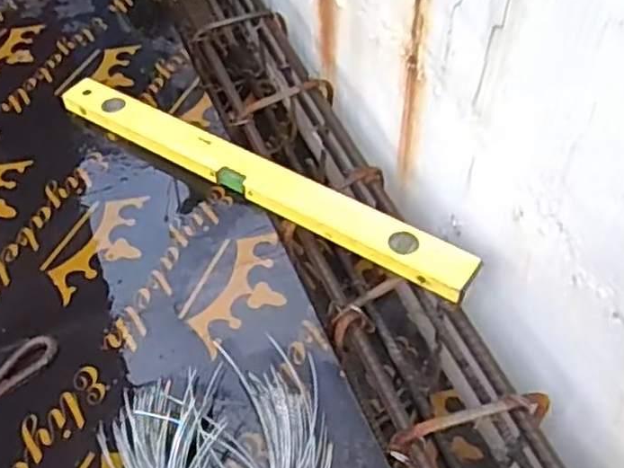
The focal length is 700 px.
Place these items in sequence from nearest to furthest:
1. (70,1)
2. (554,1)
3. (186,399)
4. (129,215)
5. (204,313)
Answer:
1. (554,1)
2. (186,399)
3. (204,313)
4. (129,215)
5. (70,1)

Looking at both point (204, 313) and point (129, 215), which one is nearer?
point (204, 313)

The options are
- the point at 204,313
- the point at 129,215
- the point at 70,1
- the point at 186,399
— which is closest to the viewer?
the point at 186,399

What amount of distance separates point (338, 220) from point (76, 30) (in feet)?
1.90

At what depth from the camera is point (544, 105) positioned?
615mm

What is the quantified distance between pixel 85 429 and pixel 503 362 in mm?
471

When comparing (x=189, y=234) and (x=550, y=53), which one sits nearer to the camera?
(x=550, y=53)

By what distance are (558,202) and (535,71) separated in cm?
11.6

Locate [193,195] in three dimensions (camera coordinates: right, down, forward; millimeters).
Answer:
(-141, -46, 827)

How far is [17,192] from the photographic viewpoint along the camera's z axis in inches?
32.96

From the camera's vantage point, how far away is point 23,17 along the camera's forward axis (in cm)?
109.2

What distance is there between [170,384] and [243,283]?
0.14 m

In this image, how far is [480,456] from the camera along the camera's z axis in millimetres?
878

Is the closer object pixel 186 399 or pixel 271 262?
pixel 186 399

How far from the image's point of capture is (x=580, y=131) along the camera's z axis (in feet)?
1.90

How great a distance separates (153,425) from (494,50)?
0.47 meters

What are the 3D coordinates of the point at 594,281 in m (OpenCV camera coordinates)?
(0.243, 0.041, 0.629)

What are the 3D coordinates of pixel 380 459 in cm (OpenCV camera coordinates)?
(5.9, 19.8, 62.2)

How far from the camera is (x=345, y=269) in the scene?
3.502 feet

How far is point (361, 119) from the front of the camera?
1040 mm

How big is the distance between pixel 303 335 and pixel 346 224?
144 mm

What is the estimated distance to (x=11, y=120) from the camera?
3.046 feet

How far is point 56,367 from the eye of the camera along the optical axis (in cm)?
67.2
